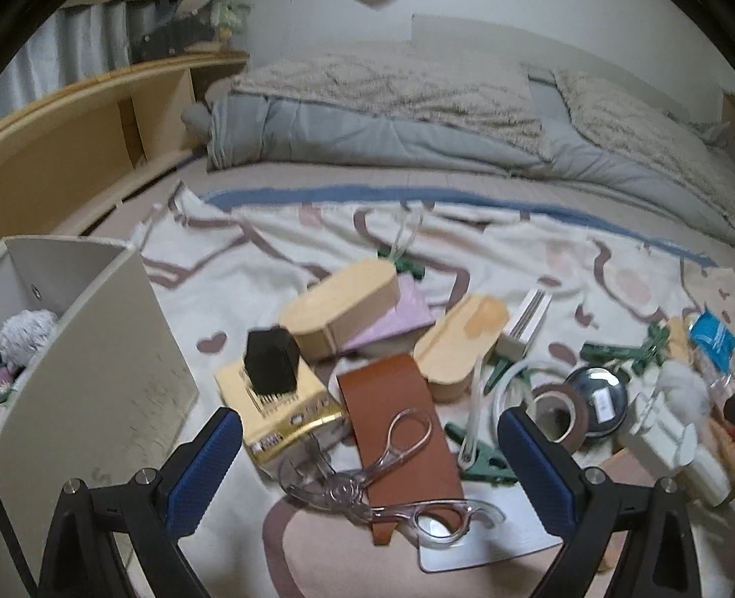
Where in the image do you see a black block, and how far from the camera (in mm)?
(270, 363), 151 mm

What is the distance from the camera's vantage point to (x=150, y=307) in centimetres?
12.6

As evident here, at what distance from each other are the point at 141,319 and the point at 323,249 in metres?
0.188

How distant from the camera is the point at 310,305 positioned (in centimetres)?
19.7

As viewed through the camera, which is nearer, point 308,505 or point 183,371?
point 308,505

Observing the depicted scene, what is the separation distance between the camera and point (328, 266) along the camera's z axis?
27.0 cm

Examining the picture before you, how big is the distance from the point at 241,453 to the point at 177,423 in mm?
48

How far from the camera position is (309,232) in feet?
0.984

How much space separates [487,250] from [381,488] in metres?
0.223

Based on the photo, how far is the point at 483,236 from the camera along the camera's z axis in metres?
0.279

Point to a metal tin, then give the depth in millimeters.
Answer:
(598,396), 138 millimeters

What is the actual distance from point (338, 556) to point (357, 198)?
33.0 cm

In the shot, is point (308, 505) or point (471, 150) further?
point (471, 150)

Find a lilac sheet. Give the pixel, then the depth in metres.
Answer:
[395, 316], 0.207 metres

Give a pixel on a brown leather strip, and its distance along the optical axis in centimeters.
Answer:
[400,431], 14.1 centimeters

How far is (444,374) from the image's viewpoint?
0.167 metres

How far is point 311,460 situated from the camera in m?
0.144

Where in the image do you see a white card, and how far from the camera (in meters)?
(510,541), 0.102 meters

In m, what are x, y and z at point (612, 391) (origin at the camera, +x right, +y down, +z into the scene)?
(0.148, 0.052, 0.135)

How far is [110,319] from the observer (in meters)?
0.097

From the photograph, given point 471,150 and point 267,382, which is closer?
point 267,382

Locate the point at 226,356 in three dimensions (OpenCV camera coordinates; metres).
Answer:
(-0.102, 0.040, 0.203)
